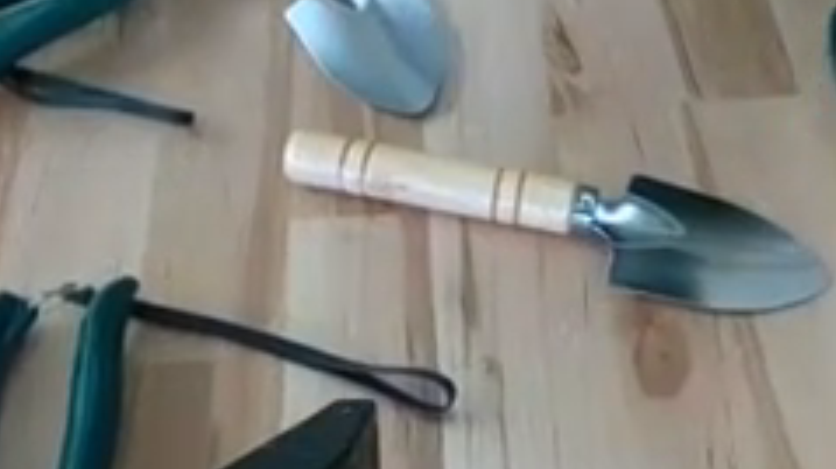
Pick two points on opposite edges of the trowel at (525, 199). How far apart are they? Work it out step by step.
True size ≈ 17.3 cm
Edges: (304, 133), (823, 289)
Size in pixels = √((823 - 304)² + (289 - 133)²) = 542 px
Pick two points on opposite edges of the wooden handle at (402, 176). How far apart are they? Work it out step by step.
True size ≈ 9.4 cm
Edges: (284, 154), (572, 209)
Size in pixels = √((572 - 284)² + (209 - 154)²) = 293 px
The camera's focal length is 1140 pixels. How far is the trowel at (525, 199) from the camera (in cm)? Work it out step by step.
Distance from the camera = focal length × true size / size in pixels = 1140 × 17.3 / 542 = 36.4 cm
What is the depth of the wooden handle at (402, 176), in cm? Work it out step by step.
Distance from the camera = focal length × true size / size in pixels = 1140 × 9.4 / 293 = 36.6 cm
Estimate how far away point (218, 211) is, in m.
0.364
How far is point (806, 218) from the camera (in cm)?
37.3
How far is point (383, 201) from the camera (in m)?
0.369
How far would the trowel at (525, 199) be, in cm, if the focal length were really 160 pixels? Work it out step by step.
Distance from the camera = focal length × true size / size in pixels = 160 × 17.3 / 542 = 5.1 cm
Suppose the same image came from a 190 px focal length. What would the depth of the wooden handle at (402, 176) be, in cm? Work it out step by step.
Distance from the camera = focal length × true size / size in pixels = 190 × 9.4 / 293 = 6.1 cm
